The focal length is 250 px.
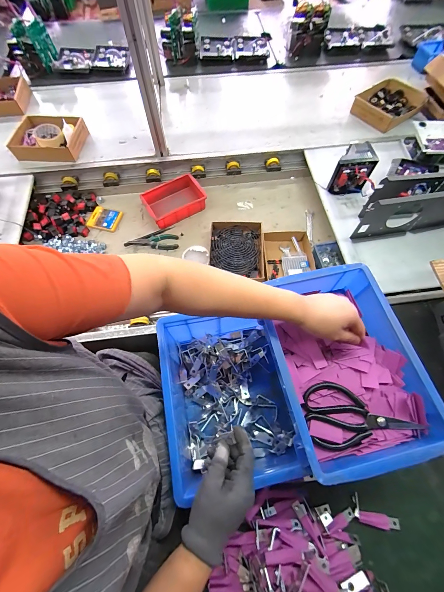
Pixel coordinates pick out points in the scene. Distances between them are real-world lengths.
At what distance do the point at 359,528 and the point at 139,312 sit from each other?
1.853 ft

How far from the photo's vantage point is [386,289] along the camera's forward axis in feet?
2.234

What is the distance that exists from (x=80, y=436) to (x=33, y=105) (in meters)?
1.395

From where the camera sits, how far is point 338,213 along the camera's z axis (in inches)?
31.08

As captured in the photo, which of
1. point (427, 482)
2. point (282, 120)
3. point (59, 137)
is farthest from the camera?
point (282, 120)

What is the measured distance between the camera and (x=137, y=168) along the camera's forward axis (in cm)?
89.8

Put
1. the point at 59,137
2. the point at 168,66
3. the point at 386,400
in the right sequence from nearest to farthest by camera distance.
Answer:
the point at 386,400
the point at 59,137
the point at 168,66

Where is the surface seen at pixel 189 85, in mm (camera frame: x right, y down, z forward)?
(-142, -929, 1115)

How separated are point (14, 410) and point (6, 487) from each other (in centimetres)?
4.6

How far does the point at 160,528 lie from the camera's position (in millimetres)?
360

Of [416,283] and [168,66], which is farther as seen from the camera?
[168,66]

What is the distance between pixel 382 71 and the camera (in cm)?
111.7

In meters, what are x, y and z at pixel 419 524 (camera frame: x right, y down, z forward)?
(0.365, 0.422, 0.467)

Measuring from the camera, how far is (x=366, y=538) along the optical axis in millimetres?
463

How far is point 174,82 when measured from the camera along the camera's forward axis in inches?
44.34

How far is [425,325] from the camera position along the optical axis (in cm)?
64.2

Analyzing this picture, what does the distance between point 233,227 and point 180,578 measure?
0.762m

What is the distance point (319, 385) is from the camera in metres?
0.403

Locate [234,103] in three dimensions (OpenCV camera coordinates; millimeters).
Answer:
(54, -826, 1081)

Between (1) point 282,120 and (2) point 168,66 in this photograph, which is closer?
(1) point 282,120

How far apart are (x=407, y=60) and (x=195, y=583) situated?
6.063 ft

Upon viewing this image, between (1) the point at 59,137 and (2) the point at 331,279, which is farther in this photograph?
(1) the point at 59,137

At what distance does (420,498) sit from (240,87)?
4.947ft
